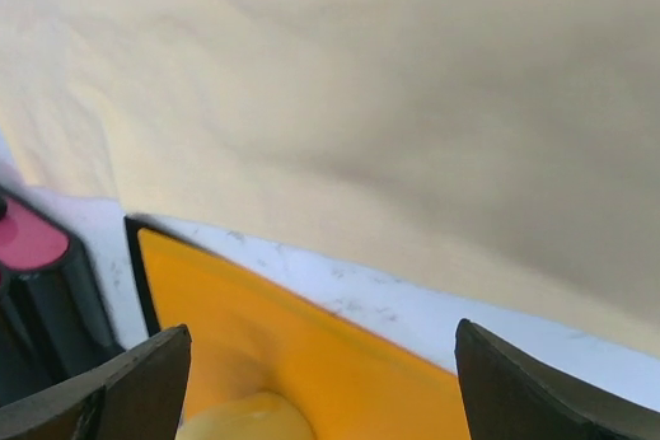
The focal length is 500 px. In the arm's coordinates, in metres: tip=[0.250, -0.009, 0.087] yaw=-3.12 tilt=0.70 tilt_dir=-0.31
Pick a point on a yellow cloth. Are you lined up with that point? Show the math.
Yellow cloth: at (495, 134)
Spot straight below the gripper: (438, 229)
Offset right in the image ~ 0.015 m
Offset up in the image ~ 0.043 m
Image right, in the arm's axes = (cos(yaw), sin(yaw)) = (cos(-3.12), sin(-3.12)) = (-1.000, -0.022)
Image up, in the arm's axes = (-sin(yaw), cos(yaw)) = (0.022, -1.000)
Move = offset right * image right + offset up * image up = 0.015 * (-1.000, -0.022) + 0.043 * (0.022, -1.000) = (-0.014, -0.043) m
Target = tip + move = (0.250, -0.009) + (-0.014, -0.043) = (0.236, -0.052) m
Length of the move = sqrt((-0.014)**2 + (-0.043)**2) = 0.045 m
Lined up (within 0.02 m)? 0.045 >= 0.02, so no
